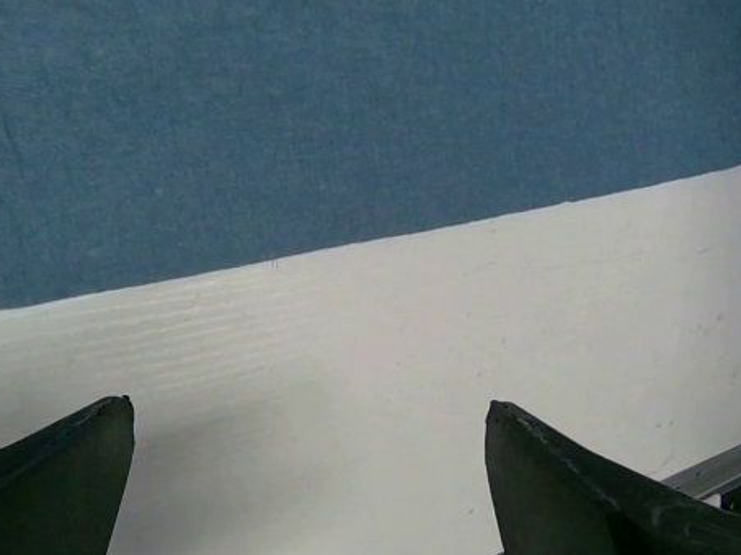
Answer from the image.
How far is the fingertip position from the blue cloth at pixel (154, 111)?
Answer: It measures 16.8 centimeters.
